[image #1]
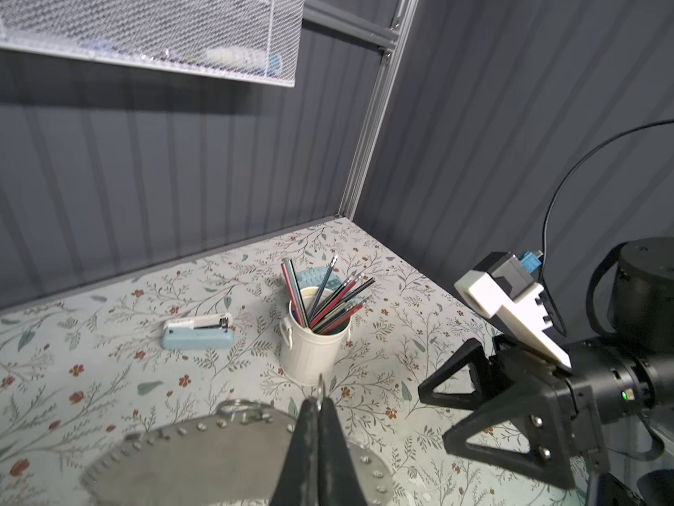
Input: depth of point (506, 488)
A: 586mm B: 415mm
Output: B
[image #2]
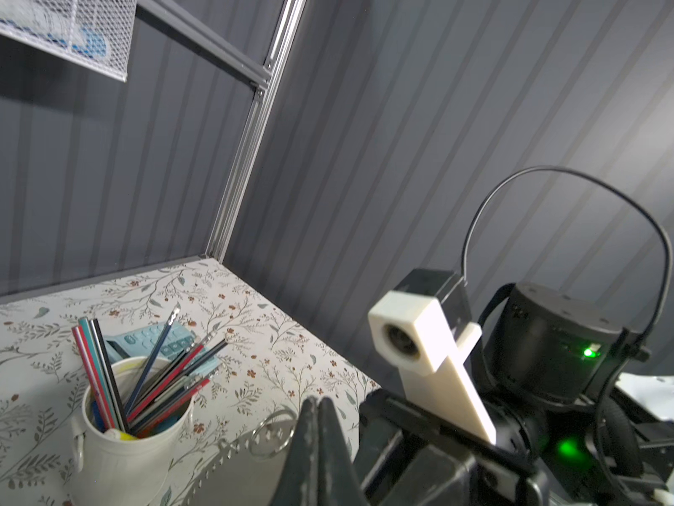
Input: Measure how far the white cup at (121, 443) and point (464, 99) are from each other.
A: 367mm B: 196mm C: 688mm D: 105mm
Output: C
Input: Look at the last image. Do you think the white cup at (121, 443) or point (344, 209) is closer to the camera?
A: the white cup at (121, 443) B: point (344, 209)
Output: A
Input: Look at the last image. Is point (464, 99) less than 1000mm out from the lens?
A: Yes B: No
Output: A
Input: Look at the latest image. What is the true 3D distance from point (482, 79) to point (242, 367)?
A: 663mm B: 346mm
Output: A
